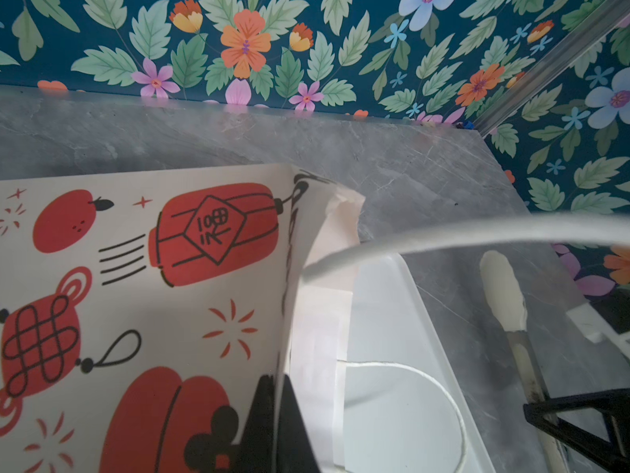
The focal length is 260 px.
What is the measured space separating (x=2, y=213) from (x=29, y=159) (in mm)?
141

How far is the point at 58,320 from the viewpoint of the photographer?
0.131m

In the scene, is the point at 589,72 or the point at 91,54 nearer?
the point at 91,54

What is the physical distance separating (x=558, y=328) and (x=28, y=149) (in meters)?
0.770

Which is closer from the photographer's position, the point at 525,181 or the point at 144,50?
the point at 144,50

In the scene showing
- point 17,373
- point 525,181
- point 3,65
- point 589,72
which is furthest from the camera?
point 525,181

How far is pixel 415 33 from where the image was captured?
447 millimetres

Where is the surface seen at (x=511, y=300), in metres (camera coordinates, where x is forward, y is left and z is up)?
(0.348, -0.228, -0.071)

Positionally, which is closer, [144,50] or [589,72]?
[144,50]

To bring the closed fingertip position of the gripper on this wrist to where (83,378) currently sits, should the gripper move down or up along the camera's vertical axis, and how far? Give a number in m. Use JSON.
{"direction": "down", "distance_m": 0.018}

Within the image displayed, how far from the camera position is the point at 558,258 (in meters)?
0.564

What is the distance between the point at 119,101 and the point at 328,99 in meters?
0.339

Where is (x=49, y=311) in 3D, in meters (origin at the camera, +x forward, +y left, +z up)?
(0.133, 0.156, -0.041)

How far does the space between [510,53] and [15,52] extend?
2.542ft

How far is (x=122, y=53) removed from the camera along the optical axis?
1.024ft

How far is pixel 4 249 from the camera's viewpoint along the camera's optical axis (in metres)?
0.147

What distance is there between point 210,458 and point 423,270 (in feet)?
1.206

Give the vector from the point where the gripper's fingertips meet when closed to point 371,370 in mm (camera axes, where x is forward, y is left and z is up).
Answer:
(216, -75, -90)

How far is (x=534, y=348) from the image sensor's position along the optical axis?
43.4 centimetres

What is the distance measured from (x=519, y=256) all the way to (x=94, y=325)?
2.025ft

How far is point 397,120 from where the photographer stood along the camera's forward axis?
58.8 cm

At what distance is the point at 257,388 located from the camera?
82mm

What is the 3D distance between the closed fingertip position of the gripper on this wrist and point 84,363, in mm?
115

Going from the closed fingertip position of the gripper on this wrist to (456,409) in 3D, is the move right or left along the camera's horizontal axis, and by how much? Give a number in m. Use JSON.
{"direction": "right", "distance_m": 0.177}

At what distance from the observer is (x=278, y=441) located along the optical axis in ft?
0.220

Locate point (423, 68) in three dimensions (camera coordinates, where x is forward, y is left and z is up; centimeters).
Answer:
(51.1, -19.0, 28.2)

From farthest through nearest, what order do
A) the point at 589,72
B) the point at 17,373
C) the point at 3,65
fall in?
1. the point at 589,72
2. the point at 3,65
3. the point at 17,373
